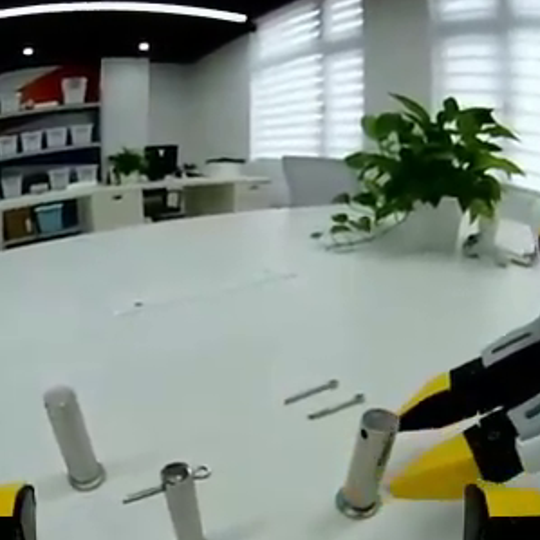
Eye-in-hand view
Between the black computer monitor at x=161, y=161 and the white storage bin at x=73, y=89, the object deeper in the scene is the white storage bin.
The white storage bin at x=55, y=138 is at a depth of 406.1 cm.
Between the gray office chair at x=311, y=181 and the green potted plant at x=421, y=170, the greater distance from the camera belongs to the gray office chair.
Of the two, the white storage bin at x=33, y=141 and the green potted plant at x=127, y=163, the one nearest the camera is the green potted plant.
